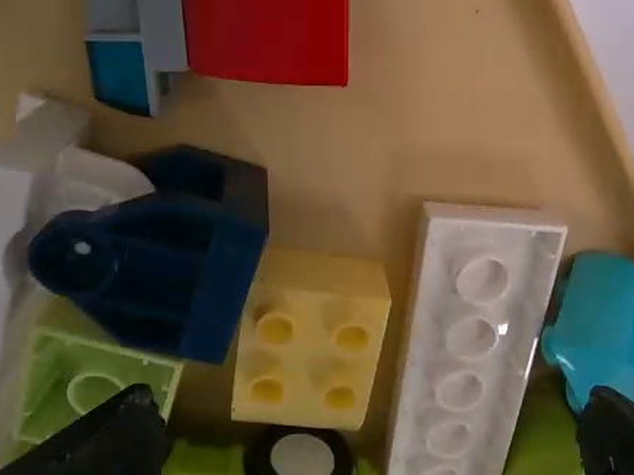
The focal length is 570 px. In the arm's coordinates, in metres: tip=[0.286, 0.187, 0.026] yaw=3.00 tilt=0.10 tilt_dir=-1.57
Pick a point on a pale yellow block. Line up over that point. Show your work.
Pale yellow block: pixel (310, 339)
Going straight down, the gripper lands at: (370, 311)
Gap right in the image ≈ -0.013 m
Gap up in the image ≈ -0.007 m
Image right, in the arm's axes = (cos(yaw), sin(yaw)) = (cos(3.00), sin(3.00)) = (-0.990, 0.141)
Image up, in the arm's axes = (-sin(yaw), cos(yaw)) = (-0.141, -0.990)
Move = gap right × image right + gap up × image up = -0.013 × (-0.990, 0.141) + (-0.007) × (-0.141, -0.990) = (0.014, 0.005) m
Goal = tip + move = (0.286, 0.187) + (0.014, 0.005) = (0.300, 0.192) m
Length of the move = √(0.014² + 0.005²) = 0.015 m
Lined up before the move (within 0.02 m)? 0.015 < 0.02, so yes
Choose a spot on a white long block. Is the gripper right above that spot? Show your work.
White long block: pixel (470, 360)
Going straight down, the gripper lands at: (370, 311)
Gap right in the image ≈ 0.026 m
Gap up in the image ≈ -0.021 m
Image right, in the arm's axes = (cos(yaw), sin(yaw)) = (cos(3.00), sin(3.00)) = (-0.990, 0.141)
Image up, in the arm's axes = (-sin(yaw), cos(yaw)) = (-0.141, -0.990)
Move = gap right × image right + gap up × image up = 0.026 × (-0.990, 0.141) + (-0.021) × (-0.141, -0.990) = (-0.023, 0.024) m
Goal = tip + move = (0.286, 0.187) + (-0.023, 0.024) = (0.263, 0.211) m
Length of the move = √((-0.023)² + 0.024²) = 0.033 m
Lined up (within 0.02 m)? 0.033 ≥ 0.02, so no
